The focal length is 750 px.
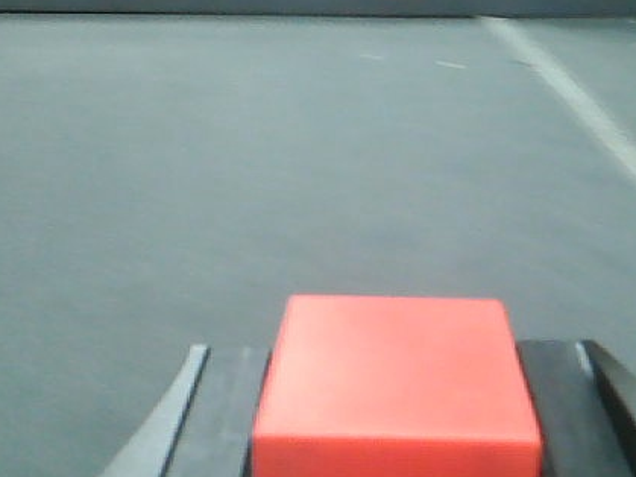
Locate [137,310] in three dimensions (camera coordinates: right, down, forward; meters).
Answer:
(-0.108, 0.043, 0.468)

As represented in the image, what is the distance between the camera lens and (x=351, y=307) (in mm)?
120

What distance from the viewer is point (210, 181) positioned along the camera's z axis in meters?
0.616

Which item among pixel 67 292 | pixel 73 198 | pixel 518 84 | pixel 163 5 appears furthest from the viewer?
pixel 163 5

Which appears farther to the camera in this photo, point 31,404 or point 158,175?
point 158,175

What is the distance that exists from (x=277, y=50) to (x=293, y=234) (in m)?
0.424

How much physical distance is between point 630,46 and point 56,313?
812mm

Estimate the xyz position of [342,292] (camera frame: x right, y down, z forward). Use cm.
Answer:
(1.6, 3.4, 48.4)

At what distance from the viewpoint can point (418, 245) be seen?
0.532 metres

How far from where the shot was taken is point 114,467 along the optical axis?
8.9 centimetres

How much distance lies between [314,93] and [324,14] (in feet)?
0.819

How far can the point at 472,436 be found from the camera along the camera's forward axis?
0.091 meters

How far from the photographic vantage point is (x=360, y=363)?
106mm

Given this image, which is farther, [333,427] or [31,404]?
[31,404]

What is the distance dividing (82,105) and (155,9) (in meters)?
0.291

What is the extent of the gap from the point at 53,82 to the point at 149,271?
383 mm

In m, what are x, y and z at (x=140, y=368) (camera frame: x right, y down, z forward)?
(-0.095, 0.070, 0.424)

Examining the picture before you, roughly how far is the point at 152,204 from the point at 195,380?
19.36 inches

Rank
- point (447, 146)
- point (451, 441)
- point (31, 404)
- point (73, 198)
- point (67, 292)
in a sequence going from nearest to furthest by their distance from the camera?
point (451, 441)
point (31, 404)
point (67, 292)
point (73, 198)
point (447, 146)

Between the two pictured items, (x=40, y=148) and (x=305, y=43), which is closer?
(x=40, y=148)

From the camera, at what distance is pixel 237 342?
440mm

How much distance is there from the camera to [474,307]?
0.119 m

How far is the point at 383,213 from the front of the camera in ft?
1.882
